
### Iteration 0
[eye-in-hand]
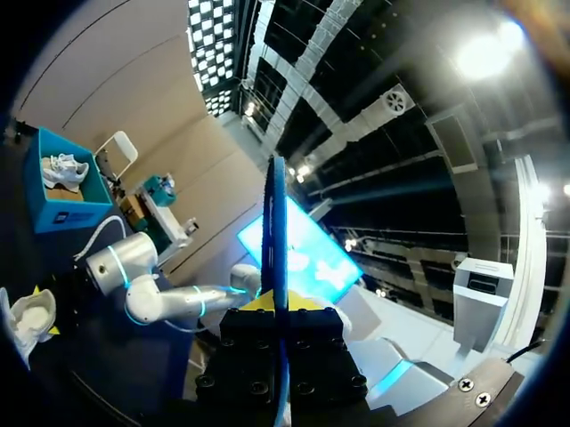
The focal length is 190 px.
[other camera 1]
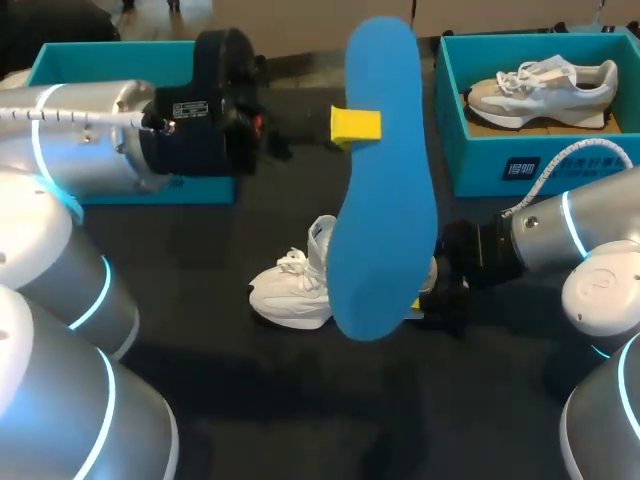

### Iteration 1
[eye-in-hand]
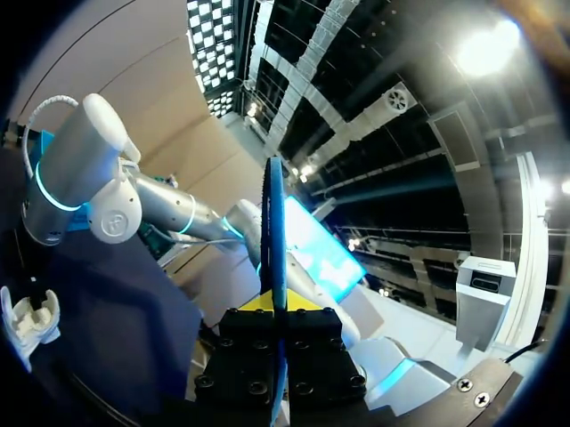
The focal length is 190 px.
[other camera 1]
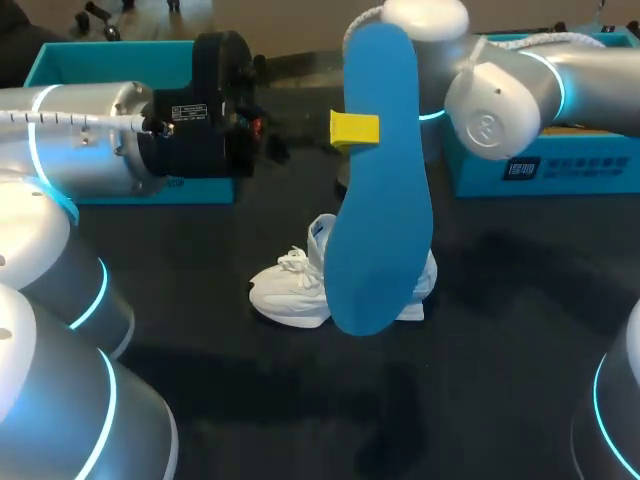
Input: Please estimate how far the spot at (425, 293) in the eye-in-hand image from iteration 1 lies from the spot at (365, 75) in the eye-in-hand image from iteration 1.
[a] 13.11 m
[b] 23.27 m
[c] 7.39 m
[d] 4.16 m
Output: c
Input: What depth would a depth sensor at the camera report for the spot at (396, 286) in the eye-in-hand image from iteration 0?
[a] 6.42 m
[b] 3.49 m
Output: a
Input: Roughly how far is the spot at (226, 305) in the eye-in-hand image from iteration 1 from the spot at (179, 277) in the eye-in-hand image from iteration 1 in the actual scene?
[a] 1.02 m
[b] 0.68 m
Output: b
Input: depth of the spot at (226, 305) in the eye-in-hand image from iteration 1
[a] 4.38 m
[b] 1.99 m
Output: b
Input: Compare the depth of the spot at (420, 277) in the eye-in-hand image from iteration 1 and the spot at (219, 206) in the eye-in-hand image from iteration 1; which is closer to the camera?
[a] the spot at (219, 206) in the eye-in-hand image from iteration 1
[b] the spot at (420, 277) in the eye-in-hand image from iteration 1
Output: a
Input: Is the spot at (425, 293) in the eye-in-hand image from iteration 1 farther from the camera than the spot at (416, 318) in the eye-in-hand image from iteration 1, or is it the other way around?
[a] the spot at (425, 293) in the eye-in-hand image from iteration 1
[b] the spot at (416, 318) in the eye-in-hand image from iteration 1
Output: a
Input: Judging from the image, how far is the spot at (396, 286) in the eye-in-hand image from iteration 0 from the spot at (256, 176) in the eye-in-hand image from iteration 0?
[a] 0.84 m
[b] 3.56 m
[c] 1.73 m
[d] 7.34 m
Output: d
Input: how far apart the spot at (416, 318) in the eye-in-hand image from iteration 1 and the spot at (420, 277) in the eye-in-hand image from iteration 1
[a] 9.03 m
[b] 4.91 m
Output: b
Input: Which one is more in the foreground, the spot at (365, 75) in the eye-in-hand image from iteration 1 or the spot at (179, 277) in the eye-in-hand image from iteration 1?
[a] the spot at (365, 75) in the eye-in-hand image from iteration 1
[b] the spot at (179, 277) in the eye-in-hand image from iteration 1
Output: b
